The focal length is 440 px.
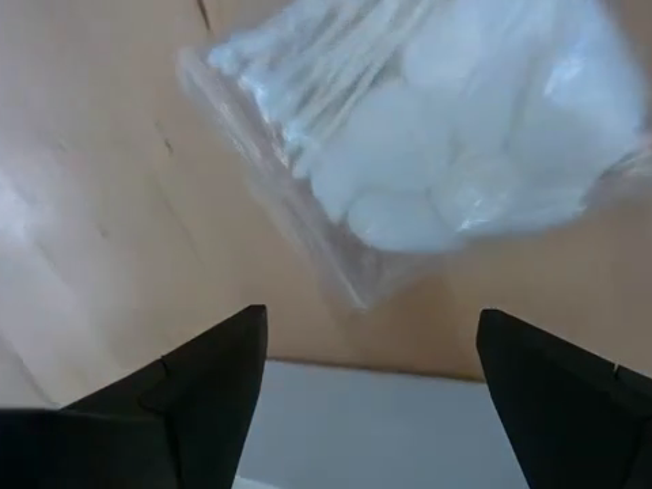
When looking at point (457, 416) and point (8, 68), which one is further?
point (8, 68)

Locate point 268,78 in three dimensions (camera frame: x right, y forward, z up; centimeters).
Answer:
(-1.7, 12.6, 4.8)

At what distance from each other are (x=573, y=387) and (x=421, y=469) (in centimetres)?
7.8

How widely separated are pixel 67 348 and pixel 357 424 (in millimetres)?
191

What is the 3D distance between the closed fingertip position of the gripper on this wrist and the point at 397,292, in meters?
0.04

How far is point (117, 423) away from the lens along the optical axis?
47 mm

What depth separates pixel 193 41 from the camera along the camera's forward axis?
5.39 inches

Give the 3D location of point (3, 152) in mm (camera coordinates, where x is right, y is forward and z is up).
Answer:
(-143, 195, 41)

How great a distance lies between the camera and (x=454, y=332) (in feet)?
0.50

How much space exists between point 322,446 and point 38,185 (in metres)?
0.17

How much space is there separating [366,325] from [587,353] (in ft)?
0.30

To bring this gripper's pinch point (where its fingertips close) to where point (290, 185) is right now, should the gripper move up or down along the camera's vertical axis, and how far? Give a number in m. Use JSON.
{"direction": "up", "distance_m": 0.040}

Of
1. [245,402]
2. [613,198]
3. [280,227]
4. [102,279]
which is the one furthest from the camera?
[102,279]

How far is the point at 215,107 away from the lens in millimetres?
145

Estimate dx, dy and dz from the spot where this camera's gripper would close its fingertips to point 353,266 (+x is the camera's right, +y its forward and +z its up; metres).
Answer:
(-0.002, 0.044, 0.012)

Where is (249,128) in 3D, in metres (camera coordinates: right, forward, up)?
(-0.025, 0.144, 0.038)

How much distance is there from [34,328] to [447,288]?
24.2cm

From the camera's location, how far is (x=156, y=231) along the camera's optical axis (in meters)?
0.18

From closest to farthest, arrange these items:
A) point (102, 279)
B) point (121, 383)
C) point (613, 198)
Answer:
point (121, 383), point (613, 198), point (102, 279)

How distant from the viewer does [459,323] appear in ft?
0.49

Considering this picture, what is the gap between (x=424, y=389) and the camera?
0.530 ft

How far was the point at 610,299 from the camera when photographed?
0.13 m

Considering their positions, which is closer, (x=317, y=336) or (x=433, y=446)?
(x=433, y=446)

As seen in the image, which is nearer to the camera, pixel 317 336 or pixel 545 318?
pixel 545 318

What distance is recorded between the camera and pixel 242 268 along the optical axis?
0.572 ft

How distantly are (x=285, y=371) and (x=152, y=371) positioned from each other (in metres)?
0.12

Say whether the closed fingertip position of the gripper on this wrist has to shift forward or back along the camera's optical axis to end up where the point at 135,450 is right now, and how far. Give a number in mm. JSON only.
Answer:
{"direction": "back", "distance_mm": 59}
